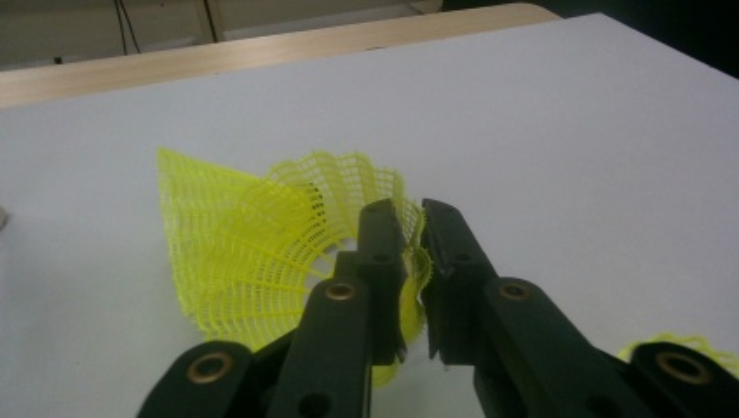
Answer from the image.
> Is the spot at (602, 93) more in the foreground than the spot at (112, 23)?
a) Yes
b) No
a
> whats closer to the camera the spot at (532, 72) or the spot at (640, 145)
a) the spot at (532, 72)
b) the spot at (640, 145)
b
> Which is further off, the spot at (81, 237) or the spot at (619, 46)?
a) the spot at (81, 237)
b) the spot at (619, 46)
b
> Where along the depth axis is the spot at (136, 227), counting from the camera?
a) 30cm
b) 19cm
c) 49cm
d) 12cm
b
> What is the direct line distance between the spot at (112, 23) and the spot at (532, 72)?
a) 132cm
b) 16cm
c) 33cm
d) 66cm
a
> How far would I have to move to get from the spot at (81, 237) to the spot at (602, 93) in a straight line?
a) 36cm
b) 76cm
a
